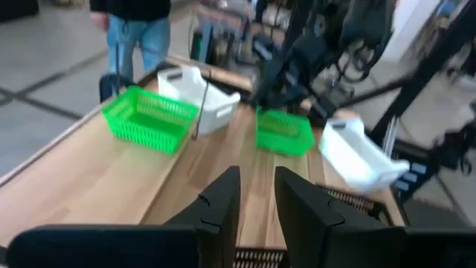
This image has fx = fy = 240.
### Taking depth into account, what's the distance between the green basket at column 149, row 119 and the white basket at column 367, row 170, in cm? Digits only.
51.0

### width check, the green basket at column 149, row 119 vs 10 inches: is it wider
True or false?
false

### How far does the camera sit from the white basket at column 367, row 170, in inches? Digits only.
21.5

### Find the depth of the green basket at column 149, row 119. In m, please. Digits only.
0.547

